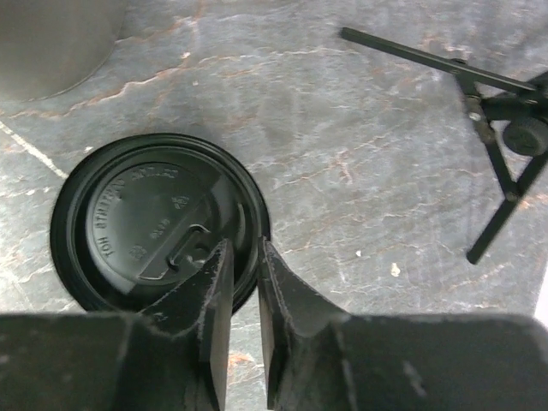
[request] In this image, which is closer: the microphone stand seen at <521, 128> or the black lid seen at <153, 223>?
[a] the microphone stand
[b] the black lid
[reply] [b] the black lid
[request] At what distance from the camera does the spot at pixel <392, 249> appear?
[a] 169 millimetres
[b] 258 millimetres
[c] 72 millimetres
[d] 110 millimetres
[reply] [b] 258 millimetres
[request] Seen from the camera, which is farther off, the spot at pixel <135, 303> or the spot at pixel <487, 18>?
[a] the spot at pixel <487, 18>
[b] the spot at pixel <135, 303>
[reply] [a] the spot at pixel <487, 18>
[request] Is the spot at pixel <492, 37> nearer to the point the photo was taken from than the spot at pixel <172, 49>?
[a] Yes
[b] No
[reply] [b] No
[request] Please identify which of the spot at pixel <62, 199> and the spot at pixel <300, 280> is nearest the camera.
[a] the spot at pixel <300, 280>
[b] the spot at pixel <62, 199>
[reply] [a] the spot at pixel <300, 280>
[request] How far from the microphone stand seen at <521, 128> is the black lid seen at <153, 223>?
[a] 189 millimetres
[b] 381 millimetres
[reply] [a] 189 millimetres
